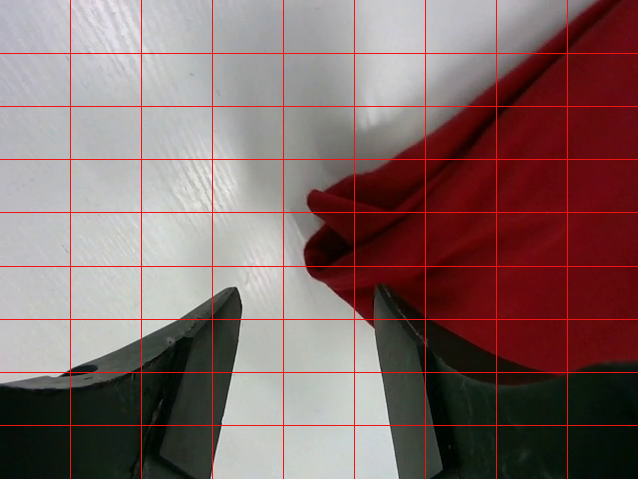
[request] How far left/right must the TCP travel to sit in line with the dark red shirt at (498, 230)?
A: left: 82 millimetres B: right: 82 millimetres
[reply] B
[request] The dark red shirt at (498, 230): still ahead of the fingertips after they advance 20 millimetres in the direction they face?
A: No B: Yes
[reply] B
